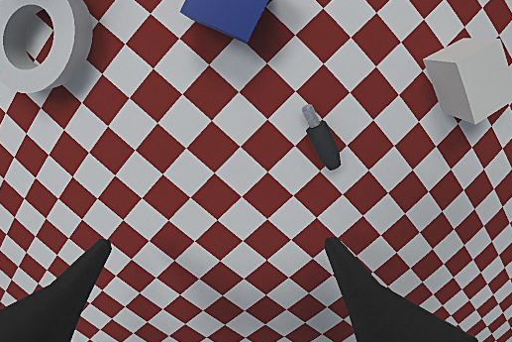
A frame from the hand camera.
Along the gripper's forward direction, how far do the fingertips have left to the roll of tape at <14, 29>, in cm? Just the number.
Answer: 2.6
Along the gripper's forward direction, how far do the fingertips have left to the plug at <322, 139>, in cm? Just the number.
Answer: 2.3
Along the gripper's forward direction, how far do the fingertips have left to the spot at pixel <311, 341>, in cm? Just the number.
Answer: 3.5
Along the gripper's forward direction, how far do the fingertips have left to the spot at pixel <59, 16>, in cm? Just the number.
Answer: 1.7
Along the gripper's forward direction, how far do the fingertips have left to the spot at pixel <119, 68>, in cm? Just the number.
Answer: 3.6
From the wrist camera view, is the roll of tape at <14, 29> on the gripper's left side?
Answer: Yep.
